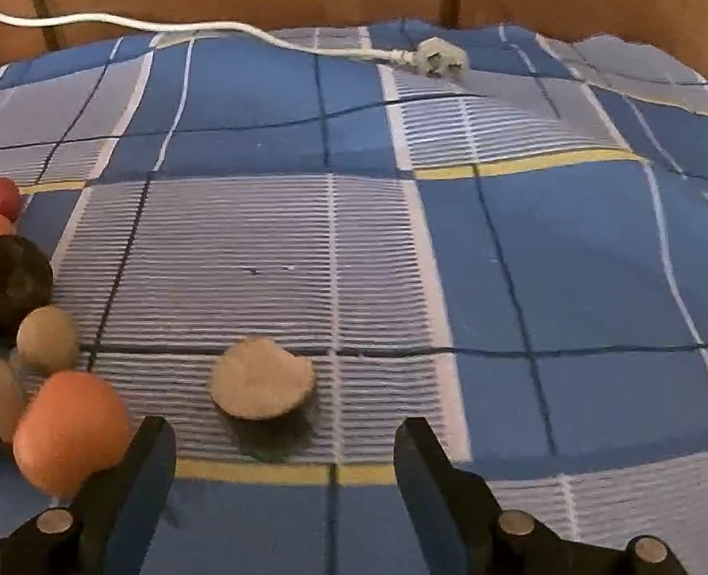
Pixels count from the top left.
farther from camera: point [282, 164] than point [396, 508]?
Yes.
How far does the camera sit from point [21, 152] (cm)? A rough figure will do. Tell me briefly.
I'd estimate 26 cm.
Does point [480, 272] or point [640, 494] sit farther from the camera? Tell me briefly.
I think point [480, 272].
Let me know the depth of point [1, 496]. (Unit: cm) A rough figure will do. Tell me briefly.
13 cm or so.
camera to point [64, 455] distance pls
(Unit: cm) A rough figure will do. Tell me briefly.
That's 12 cm.
